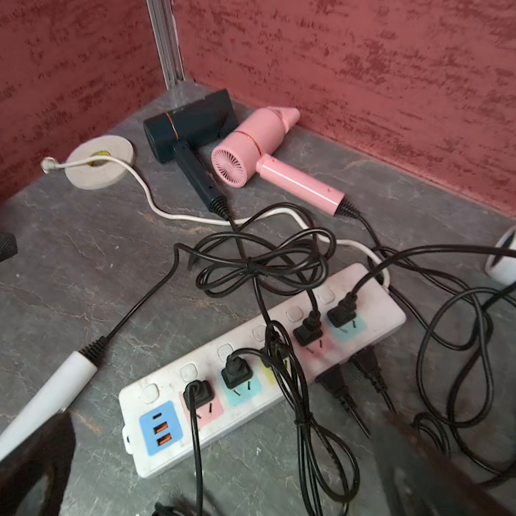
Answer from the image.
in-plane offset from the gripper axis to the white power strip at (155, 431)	left by 65 mm, down by 171 mm
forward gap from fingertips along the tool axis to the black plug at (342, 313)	193 mm
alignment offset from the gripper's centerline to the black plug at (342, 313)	right by 121 mm, down by 94 mm
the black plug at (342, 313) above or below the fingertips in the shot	above
